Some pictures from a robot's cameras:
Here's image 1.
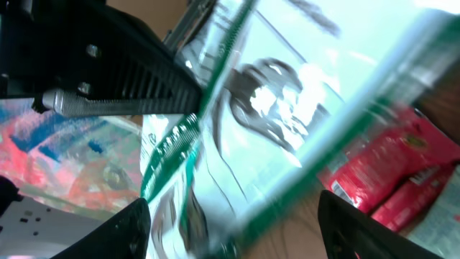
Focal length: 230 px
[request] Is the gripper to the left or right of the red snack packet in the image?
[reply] Left.
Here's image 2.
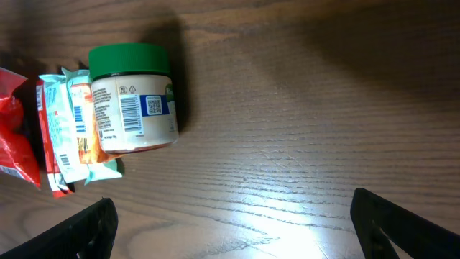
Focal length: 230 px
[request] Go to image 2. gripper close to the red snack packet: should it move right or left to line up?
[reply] Left.
